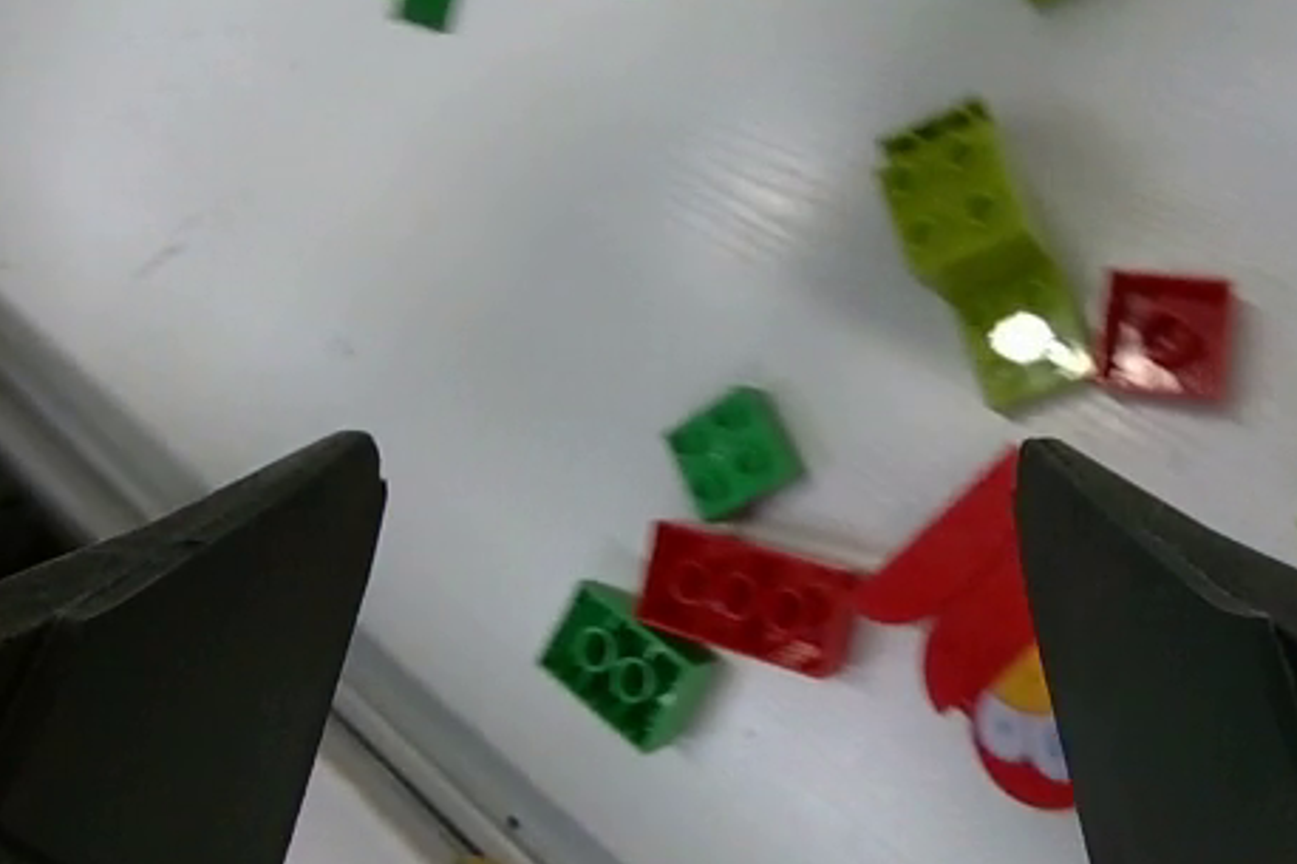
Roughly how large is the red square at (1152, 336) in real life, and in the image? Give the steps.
Actual size ≈ 3.2 cm
Opposite edges: (1103, 333), (1233, 342)
Size in the image = √((1233 - 1103)² + (342 - 333)²) = 130 px
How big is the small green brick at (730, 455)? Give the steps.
Actual size ≈ 3.6 cm
Opposite edges: (683, 478), (788, 429)
Size in the image = √((788 - 683)² + (478 - 429)²) = 116 px
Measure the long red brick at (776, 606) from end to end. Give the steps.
Actual size ≈ 6.7 cm
Opposite edges: (646, 567), (854, 630)
Size in the image = √((854 - 646)² + (630 - 567)²) = 217 px
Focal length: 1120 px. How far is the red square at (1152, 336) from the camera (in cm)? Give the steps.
Depth = focal length · actual size / size in the image = 1120 · 3.2 / 130 = 27.6 cm
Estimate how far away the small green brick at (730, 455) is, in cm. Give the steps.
Depth = focal length · actual size / size in the image = 1120 · 3.6 / 116 = 34.8 cm
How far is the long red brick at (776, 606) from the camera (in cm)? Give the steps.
Depth = focal length · actual size / size in the image = 1120 · 6.7 / 217 = 34.6 cm
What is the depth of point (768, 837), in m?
0.33
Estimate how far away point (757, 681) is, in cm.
34.3
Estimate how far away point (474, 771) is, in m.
0.38
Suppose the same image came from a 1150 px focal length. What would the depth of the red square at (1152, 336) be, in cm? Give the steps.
Depth = focal length · actual size / size in the image = 1150 · 3.2 / 130 = 28.3 cm
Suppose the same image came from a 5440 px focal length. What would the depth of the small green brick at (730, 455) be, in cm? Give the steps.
Depth = focal length · actual size / size in the image = 5440 · 3.6 / 116 = 168.8 cm
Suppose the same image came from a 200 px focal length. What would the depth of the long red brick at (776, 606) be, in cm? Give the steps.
Depth = focal length · actual size / size in the image = 200 · 6.7 / 217 = 6.2 cm
